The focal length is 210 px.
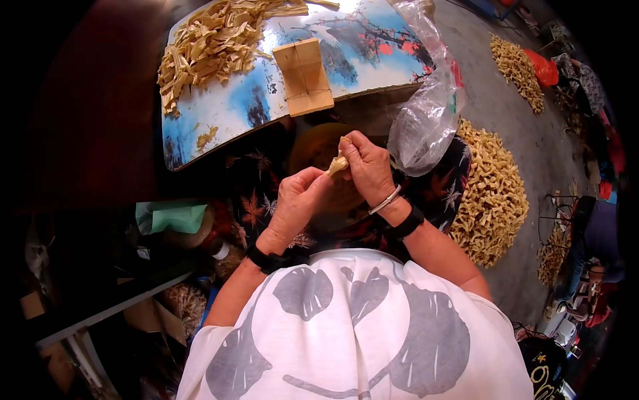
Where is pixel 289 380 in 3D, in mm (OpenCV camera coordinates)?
(-23, 130, 125)

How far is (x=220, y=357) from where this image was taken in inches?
6.99

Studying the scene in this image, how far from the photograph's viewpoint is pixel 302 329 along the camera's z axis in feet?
0.583

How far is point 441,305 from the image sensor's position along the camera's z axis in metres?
0.178

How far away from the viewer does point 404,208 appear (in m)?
0.286

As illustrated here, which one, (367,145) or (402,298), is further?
(367,145)

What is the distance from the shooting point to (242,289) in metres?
0.282

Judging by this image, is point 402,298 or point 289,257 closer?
point 402,298

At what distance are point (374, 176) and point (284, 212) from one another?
5.52 inches

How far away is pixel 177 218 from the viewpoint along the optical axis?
0.578m

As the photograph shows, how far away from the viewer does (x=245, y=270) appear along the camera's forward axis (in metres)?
0.291

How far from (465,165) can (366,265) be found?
0.304 meters

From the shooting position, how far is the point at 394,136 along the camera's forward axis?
0.336m

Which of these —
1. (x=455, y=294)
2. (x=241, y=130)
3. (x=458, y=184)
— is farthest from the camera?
(x=458, y=184)

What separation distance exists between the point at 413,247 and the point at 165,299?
2.467 ft

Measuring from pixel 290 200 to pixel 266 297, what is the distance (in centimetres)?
14.1

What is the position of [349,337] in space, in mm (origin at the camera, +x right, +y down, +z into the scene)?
(28, 110, 164)

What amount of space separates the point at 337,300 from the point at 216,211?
2.370 ft

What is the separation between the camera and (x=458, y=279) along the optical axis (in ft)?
0.822

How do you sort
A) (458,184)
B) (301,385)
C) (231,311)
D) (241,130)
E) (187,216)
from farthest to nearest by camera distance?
(187,216)
(458,184)
(241,130)
(231,311)
(301,385)

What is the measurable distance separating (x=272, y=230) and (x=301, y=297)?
4.49 inches

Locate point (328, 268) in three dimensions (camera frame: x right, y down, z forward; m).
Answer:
(0.012, 0.068, 0.270)

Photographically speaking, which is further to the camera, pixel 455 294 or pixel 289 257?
pixel 289 257
